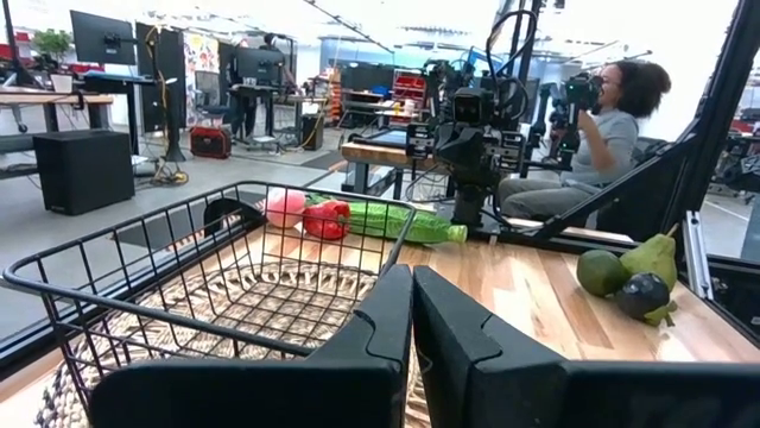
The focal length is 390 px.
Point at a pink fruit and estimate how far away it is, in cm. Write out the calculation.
Location: (286, 201)
Opposite edges: (265, 205), (301, 211)
Span in the image = √((301 − 265)² + (211 − 205)²) = 36 px
Real span ≈ 6.6 cm
Depth = focal length × real span ÷ span in the image = 390 × 6.6 ÷ 36 = 71.5 cm
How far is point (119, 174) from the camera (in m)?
3.13
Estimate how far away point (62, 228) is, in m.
2.57
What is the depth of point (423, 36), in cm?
498.6
